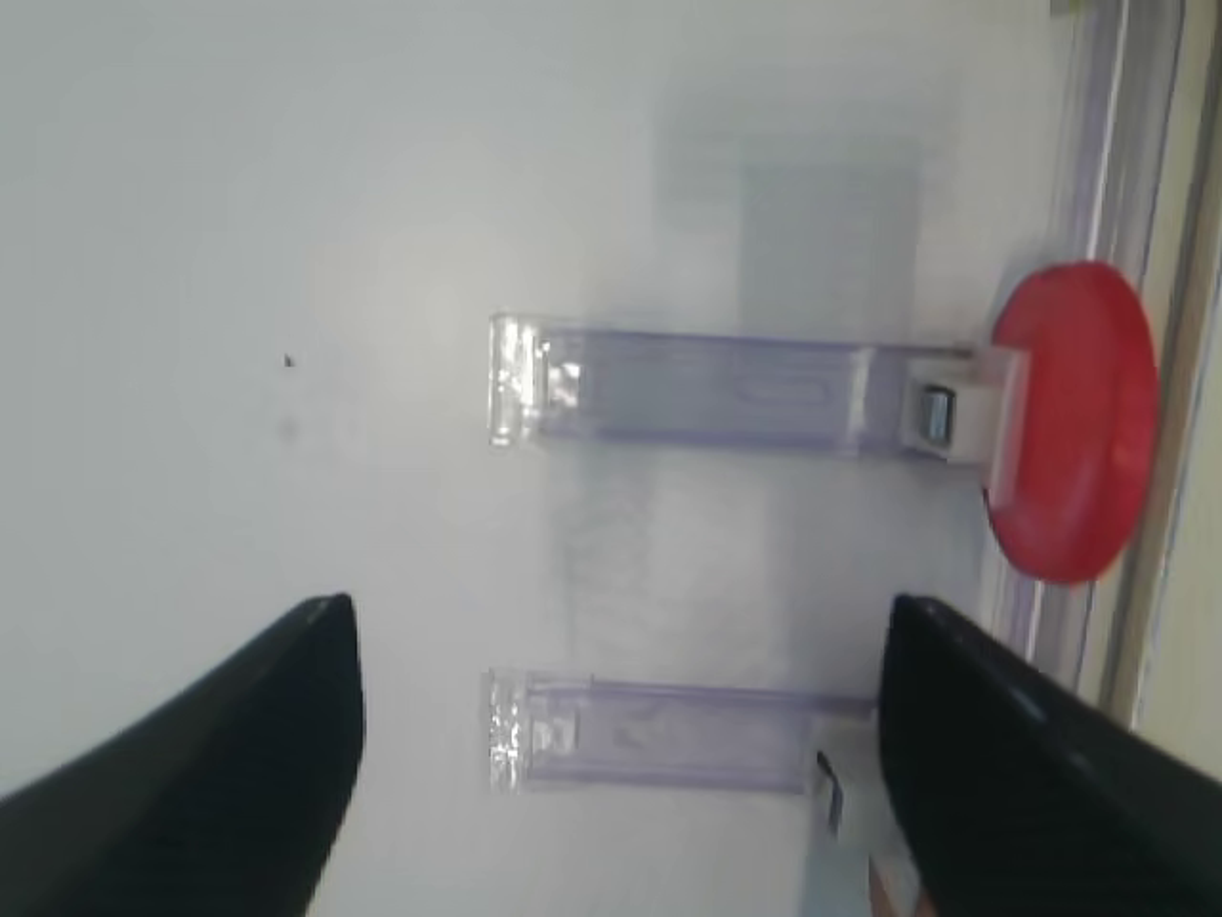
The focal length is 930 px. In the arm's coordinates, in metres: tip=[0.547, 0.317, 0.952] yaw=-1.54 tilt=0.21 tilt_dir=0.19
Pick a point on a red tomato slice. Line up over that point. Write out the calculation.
Red tomato slice: at (1074, 423)
Where the gripper would land: (630, 415)
Offset right in the picture ~ 0.107 m
Offset up in the picture ~ 0.009 m
Picture right, in the arm's axes = (cos(yaw), sin(yaw)) = (cos(-1.54), sin(-1.54)) = (0.031, -1.000)
Picture up, in the arm's axes = (-sin(yaw), cos(yaw)) = (1.000, 0.031)
Move = offset right * picture right + offset up * picture up = 0.107 * (0.031, -1.000) + 0.009 * (1.000, 0.031) = (0.012, -0.107) m
Goal = tip + move = (0.547, 0.317) + (0.012, -0.107) = (0.559, 0.210) m
Distance to move = sqrt(0.012**2 + (-0.107)**2) = 0.108 m
Lined up before the move (within 0.02 m)? 0.108 >= 0.02, so no
